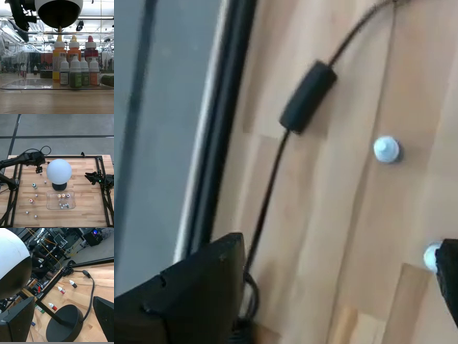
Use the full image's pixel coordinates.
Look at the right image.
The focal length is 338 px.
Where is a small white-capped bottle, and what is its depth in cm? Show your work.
Pixel: (386, 151)
Edge pixels: (385, 135), (390, 163)
Span in the image = √((390 - 385)² + (163 - 135)²) = 28 px
Actual span ≈ 2.1 cm
Depth = focal length · actual span / span in the image = 338 · 2.1 / 28 = 25.4 cm
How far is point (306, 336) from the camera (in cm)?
30.5
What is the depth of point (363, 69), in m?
0.277
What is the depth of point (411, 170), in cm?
26.7
